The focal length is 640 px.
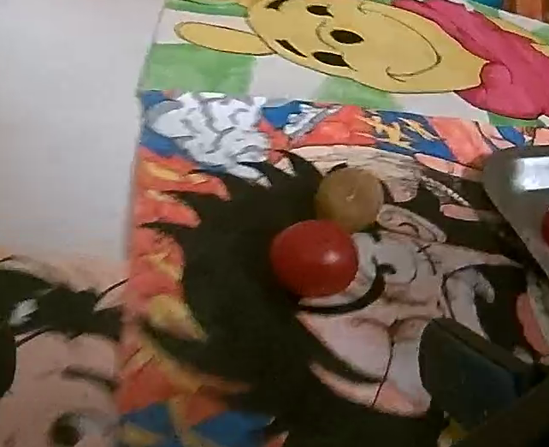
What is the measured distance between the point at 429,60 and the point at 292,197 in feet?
0.678

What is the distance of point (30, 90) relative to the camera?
0.303m

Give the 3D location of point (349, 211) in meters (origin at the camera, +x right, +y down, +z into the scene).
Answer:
(0.030, -0.004, 0.251)

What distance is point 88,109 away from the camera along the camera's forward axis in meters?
0.302

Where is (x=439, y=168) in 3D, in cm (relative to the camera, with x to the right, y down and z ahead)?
(8.6, -2.7, 32.2)

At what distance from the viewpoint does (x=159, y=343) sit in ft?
0.661

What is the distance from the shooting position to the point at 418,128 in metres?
0.341

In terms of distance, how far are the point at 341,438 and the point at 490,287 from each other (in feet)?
0.352

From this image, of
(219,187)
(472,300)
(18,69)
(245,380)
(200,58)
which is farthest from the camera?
(200,58)

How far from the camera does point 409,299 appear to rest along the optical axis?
0.798 feet

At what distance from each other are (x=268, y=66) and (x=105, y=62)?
98 mm

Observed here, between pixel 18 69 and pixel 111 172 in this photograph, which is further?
pixel 18 69

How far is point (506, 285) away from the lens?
262 millimetres

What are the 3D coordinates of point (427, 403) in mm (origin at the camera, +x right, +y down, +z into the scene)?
(52, 61, 206)

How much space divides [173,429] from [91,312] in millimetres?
53

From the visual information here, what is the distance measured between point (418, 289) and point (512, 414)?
0.561 ft

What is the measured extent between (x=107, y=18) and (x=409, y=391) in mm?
302

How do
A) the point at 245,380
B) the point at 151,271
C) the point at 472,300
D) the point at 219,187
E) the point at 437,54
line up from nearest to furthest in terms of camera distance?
the point at 245,380
the point at 151,271
the point at 472,300
the point at 219,187
the point at 437,54

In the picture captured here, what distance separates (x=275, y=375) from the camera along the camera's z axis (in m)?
0.202

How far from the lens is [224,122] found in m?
0.315

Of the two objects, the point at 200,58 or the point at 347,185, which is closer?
the point at 347,185

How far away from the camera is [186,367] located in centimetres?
19.7

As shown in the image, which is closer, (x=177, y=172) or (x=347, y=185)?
(x=347, y=185)
